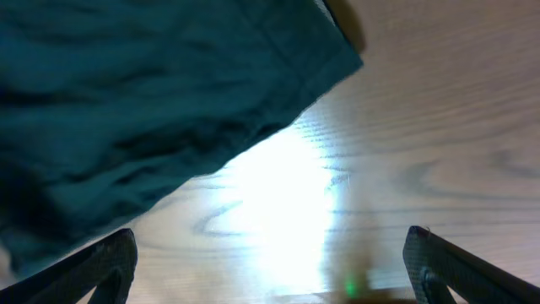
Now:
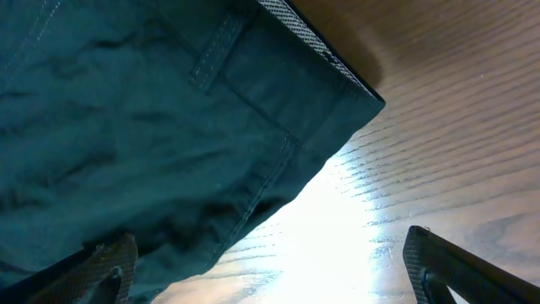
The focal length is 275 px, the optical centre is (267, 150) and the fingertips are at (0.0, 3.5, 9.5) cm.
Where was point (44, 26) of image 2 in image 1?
out of view
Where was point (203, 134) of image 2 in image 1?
[235, 65]
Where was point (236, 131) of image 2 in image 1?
[259, 66]
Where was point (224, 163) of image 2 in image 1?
[245, 90]
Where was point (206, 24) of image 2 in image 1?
out of view
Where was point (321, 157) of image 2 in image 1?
[314, 93]
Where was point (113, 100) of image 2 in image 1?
[172, 27]
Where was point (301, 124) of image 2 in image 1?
[306, 67]
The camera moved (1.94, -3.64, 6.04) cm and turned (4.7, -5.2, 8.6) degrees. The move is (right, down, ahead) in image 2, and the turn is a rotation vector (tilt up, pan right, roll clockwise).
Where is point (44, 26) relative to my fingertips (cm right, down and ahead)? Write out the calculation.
Match in image 1: out of view, so can't triangulate
Depth by eye ≈ 15.4 cm
Right of the camera ≈ -12.7 cm
Down from the camera ≈ -7.0 cm
Offset = (right, down, depth) − fingertips = (-12.7, -7.0, 15.4) − (0.0, 3.5, 9.5) = (-12.7, -10.5, 5.9) cm
Is that point where the fingertips would close? no
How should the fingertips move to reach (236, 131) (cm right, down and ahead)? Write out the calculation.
Match in image 1: (259, 66)
Lens distortion: small
With the camera's turn undone = (259, 66) rotated by (-4.7, 5.2, -8.6) degrees = (273, 90)
Disparity in y = 90 − 131 = -41 px
Pixels from centre = 90 − 150 = -60 px
Depth = (focal length × move down − pixels from centre × move ahead) / disparity = (275 × (-3.64) − (-60) × 6.04) / (-41) = (-1001 − (-362.4)) / (-41) = -638.6 / (-41) = 15.6 cm
Right of the camera = (x − centre x) × depth / focal length = (236 − 267) × 15.6 / 275 = -1.8 cm
Down from the camera = (y − centre y) × depth / focal length = (131 − 150) × 15.6 / 275 = -1.1 cm
Offset = (right, down, depth) − fingertips = (-1.8, -1.1, 15.6) − (0.0, 3.5, 9.5) = (-1.8, -4.6, 6.1) cm
Is that point where the fingertips would close? no
